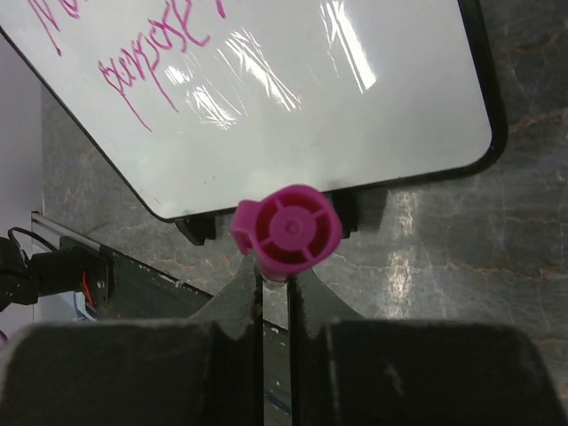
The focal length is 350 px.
> Depth estimate for point <314, 327>, please. Give it in millimeters. Tell me briefly.
73 millimeters or so.
> Depth estimate for the round magenta plastic marker near <287, 232>, please. Give it in millimeters. Tell me briefly.
59 millimeters or so.
> Depth estimate for point <240, 334>, please. Give it in millimeters. Tell me briefly.
65 millimeters or so.
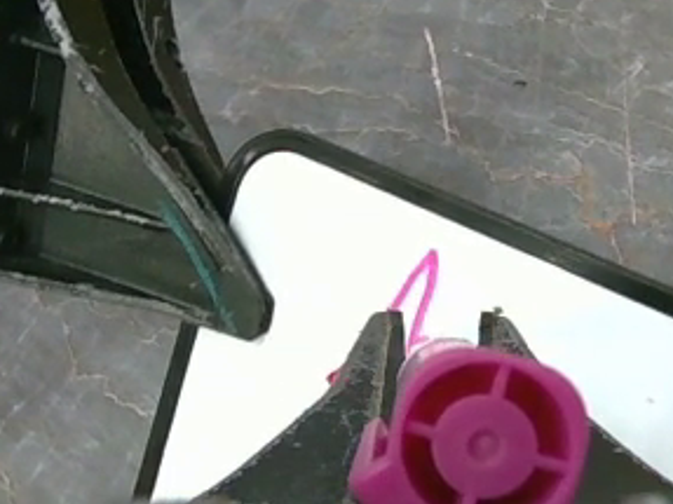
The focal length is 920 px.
> Depth estimate for the magenta marker near <467, 446>, please. Give it in millimeters. Tell me briefly.
71 millimeters or so.
> Depth estimate for the short magenta stroke near <430, 266>, please. Give it in millimeters. Tell me briefly.
214 millimeters or so.
> Depth estimate for point <294, 259>, please. Give it in millimeters. Tell me briefly.
234 millimeters or so.
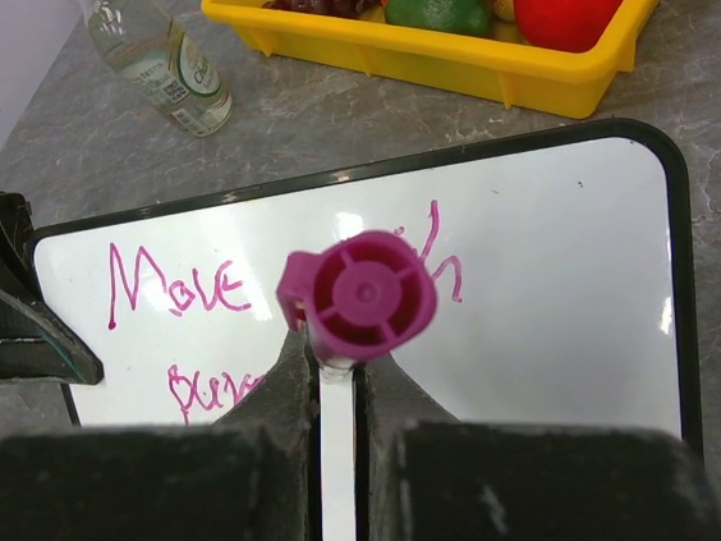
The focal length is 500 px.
> Depth estimate for the whiteboard near <554, 311>, please. Give it in millimeters. Tell me briefly.
170 millimeters or so.
> Depth estimate for the white marker near <358, 294>, please. Give it in millimeters. Tell me briefly.
65 millimeters or so.
> Depth estimate for the yellow tray near <426, 68>, please. Give it in millimeters. Tell me briefly.
360 millimeters or so.
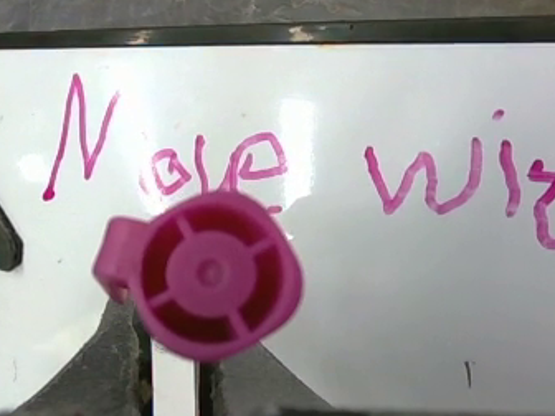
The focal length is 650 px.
> Depth estimate for the pink marker near <200, 278>, please. Give it in millimeters. Tell me briefly.
64 millimeters or so.
> Depth estimate for point <94, 182>, please. Give it in millimeters. Tell me briefly.
205 millimeters or so.
> Depth estimate for point <308, 42>, please. Give it in millimeters. Tell me briefly.
173 millimeters or so.
